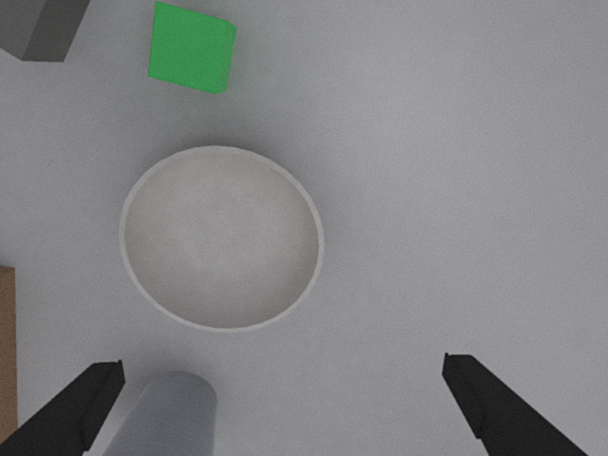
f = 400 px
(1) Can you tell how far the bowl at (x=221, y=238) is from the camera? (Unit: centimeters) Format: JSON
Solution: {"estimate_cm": 25.3}
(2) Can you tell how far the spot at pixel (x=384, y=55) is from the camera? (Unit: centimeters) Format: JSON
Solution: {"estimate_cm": 22.1}
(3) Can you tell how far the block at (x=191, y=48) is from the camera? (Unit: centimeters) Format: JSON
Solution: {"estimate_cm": 18.7}
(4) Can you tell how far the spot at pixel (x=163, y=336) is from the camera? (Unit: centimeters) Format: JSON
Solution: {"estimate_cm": 28.4}
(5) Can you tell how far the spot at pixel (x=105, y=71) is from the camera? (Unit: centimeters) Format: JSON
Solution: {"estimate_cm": 22.0}
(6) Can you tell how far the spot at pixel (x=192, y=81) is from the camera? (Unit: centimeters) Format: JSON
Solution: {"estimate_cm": 19.2}
